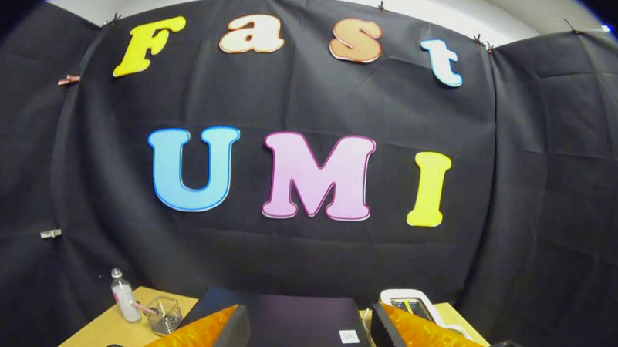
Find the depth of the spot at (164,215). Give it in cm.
76.6 cm
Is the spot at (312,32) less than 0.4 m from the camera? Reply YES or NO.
NO
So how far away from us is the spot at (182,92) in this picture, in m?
0.770 m
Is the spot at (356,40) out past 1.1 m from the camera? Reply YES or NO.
NO
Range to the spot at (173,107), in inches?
30.2 in
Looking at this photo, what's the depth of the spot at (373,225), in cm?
82.1 cm
